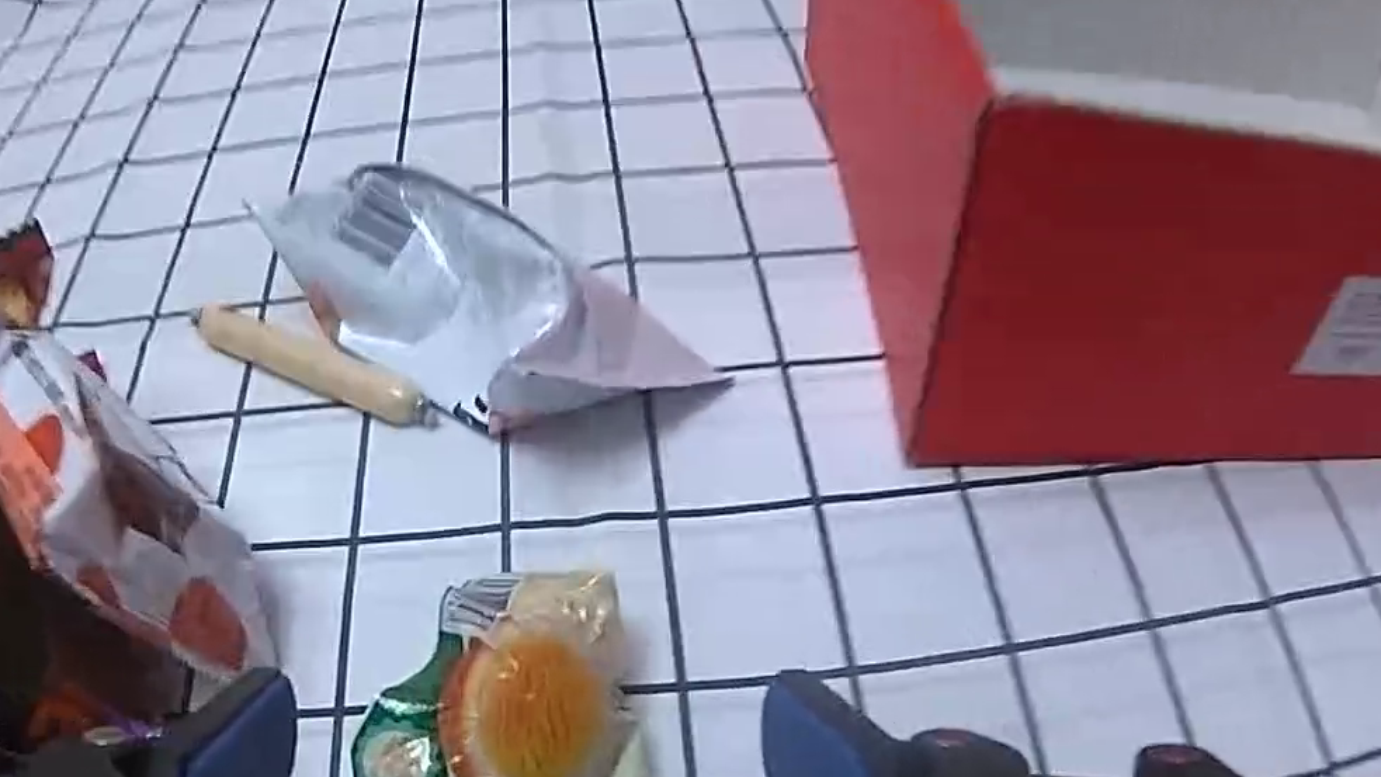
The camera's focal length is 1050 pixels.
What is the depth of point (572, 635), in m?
0.202
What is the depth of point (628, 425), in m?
0.276
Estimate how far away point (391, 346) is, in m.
0.294
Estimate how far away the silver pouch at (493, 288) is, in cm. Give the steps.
True span ≈ 5.5 cm
Edges: (423, 397), (533, 229)
Span in pixels = √((533 - 423)² + (397 - 229)²) = 201 px
Depth = focal length × true span / span in pixels = 1050 × 5.5 / 201 = 28.7 cm
